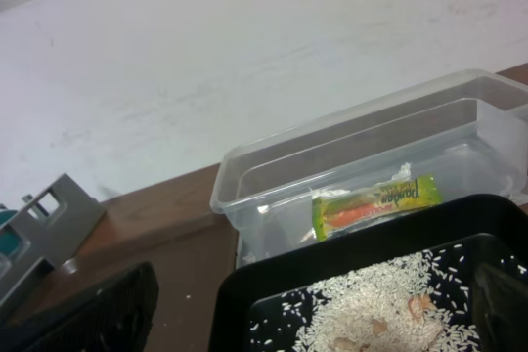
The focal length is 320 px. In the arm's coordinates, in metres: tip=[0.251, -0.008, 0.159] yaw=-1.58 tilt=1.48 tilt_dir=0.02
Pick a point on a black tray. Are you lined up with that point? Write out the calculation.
Black tray: pixel (480, 221)
Where the gripper would land if it went straight down: below the image
Error right in the image: about 0.115 m
Error up in the image: about 0.174 m
Image right, in the arm's axes = (cos(yaw), sin(yaw)) = (cos(-1.58), sin(-1.58)) = (-0.009, -1.000)
Image up, in the arm's axes = (-sin(yaw), cos(yaw)) = (1.000, -0.009)
Move = error right * image right + error up * image up = 0.115 * (-0.009, -1.000) + 0.174 * (1.000, -0.009) = (0.173, -0.117) m
New position = tip + move = (0.251, -0.008) + (0.173, -0.117) = (0.424, -0.125) m
Length of the move = sqrt(0.173^2 + (-0.117)^2) = 0.209 m
Lined up (within 0.02 m)? 0.209 >= 0.02, so no
